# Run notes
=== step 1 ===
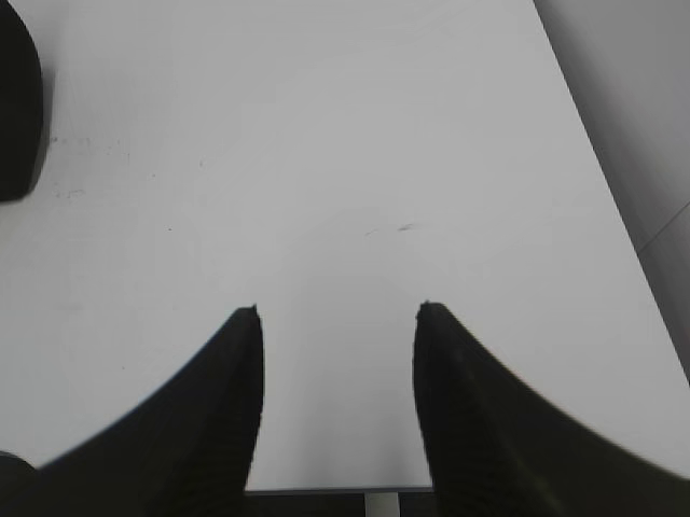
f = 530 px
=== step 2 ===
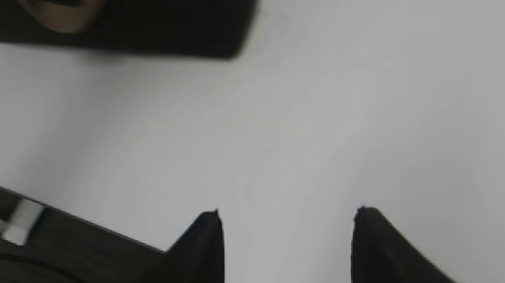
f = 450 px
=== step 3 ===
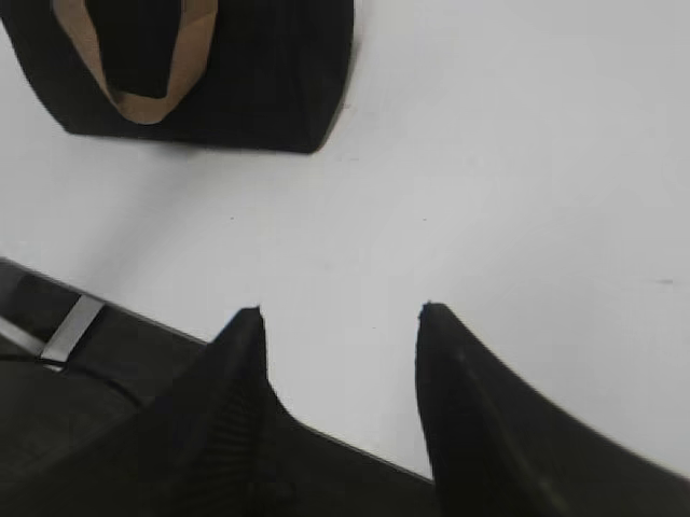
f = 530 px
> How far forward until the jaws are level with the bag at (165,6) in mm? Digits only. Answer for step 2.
267
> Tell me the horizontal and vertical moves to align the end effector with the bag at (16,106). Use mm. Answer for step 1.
219 to the left and 4 up
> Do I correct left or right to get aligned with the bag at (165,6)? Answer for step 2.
left
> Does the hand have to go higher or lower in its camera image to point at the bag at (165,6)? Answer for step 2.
up
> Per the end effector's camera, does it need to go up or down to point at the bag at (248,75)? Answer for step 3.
up
